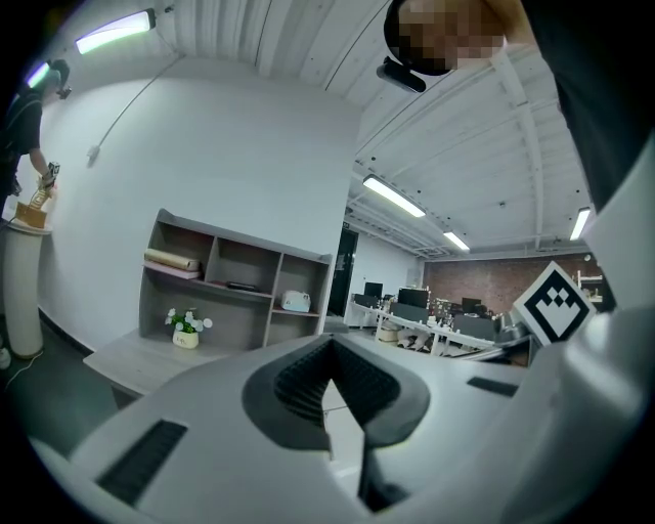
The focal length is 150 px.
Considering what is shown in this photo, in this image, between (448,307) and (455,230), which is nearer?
(448,307)

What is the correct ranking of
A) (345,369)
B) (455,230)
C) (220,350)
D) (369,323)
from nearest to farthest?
(345,369) < (220,350) < (455,230) < (369,323)

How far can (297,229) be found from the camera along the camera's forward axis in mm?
828

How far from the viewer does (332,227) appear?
92.9 cm

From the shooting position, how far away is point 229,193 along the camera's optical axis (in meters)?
0.672

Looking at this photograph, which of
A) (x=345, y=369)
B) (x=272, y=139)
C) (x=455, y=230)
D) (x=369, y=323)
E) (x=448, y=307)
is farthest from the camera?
(x=369, y=323)

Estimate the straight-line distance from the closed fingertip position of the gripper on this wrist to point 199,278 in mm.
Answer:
738

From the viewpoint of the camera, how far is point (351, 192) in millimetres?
2607

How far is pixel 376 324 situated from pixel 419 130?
4336 mm

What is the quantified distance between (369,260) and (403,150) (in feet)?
9.529

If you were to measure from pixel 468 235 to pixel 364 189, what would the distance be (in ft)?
10.147

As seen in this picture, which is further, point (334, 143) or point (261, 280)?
point (334, 143)

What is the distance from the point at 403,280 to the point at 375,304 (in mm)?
2057

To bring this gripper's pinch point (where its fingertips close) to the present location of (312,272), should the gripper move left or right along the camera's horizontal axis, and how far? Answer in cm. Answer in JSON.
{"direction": "left", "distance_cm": 9.9}

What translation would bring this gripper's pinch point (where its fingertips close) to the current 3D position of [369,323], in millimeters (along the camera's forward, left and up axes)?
(3913, -1127, -1666)

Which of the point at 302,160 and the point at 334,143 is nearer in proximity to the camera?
the point at 302,160

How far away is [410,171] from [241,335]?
2585 millimetres

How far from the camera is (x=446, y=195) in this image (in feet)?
6.873

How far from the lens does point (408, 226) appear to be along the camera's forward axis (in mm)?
3440

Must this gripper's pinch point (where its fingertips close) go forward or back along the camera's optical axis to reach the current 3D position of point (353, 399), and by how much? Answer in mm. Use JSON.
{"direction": "back", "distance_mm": 32}

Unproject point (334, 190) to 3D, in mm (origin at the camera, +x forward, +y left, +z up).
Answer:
(945, -34, 460)

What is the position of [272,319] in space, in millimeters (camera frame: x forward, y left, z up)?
(752, 292, -303)

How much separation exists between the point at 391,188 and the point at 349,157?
96.8 centimetres

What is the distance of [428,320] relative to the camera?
78.98 inches

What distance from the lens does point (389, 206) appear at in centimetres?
281.5

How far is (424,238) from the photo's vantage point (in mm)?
3781

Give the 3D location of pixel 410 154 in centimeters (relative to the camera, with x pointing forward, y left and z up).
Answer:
(155.6, -101.7, 134.2)
